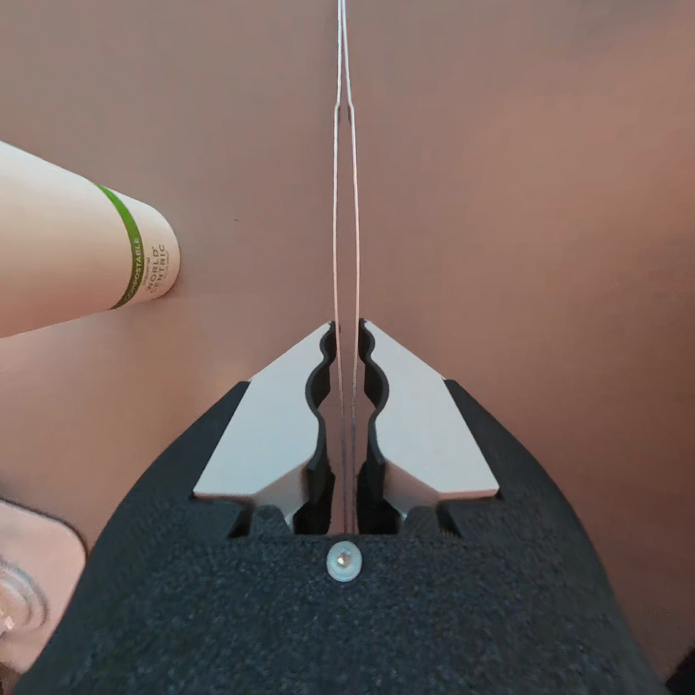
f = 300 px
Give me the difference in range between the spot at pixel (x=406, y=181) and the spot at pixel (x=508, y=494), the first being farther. about 10.1 cm
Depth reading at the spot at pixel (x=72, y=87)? about 18.3 cm
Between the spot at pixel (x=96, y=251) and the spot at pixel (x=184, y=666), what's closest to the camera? the spot at pixel (x=184, y=666)
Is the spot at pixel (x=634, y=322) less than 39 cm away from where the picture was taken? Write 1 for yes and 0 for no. 1
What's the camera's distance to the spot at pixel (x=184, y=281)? about 19.9 cm
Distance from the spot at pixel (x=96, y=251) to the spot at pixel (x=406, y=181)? about 15.4 cm
